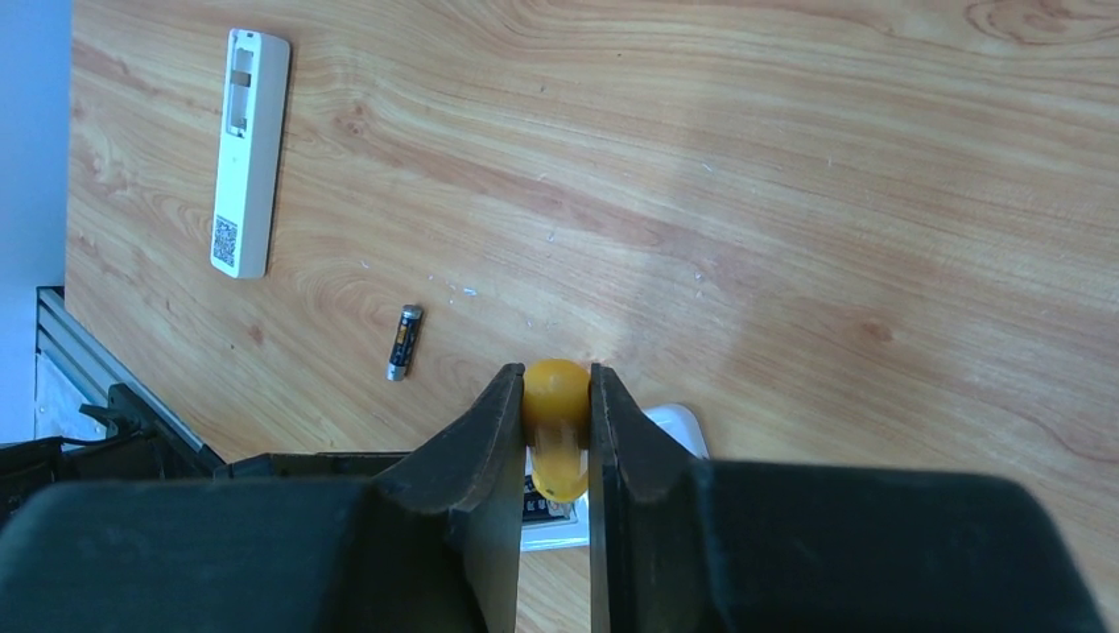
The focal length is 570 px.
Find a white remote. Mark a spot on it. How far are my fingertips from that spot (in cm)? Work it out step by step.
Where the fingertips would meet: at (530, 382), depth ≈ 14.9 cm
White remote: at (254, 65), depth ≈ 32.8 cm
Ahead = object depth - fingertip depth = 32.8 - 14.9 = 17.9 cm
Right of the fingertips ≈ -16.9 cm
Down from the fingertips ≈ -16.3 cm
Straight-line distance = √(ahead² + right² + down²) = √(17.9² + (-16.9)² + (-16.3)²) = 29.5 cm
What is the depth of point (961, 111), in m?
0.17
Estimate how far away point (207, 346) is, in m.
0.43
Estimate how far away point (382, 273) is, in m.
0.31
